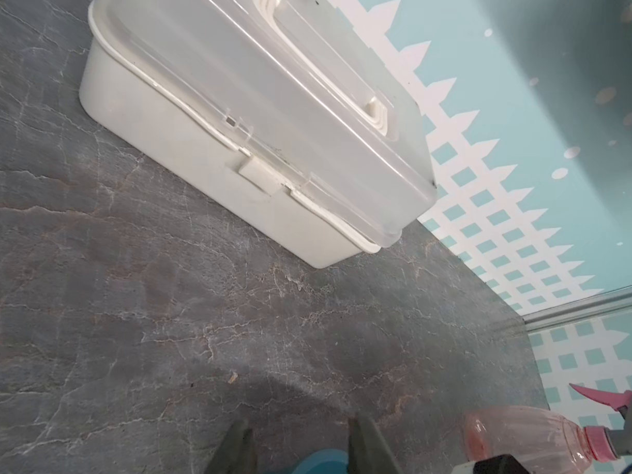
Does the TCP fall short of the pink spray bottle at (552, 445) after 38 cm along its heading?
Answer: No.
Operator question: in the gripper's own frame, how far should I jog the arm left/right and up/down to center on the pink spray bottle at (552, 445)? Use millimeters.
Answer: Right: 272 mm, down: 255 mm.
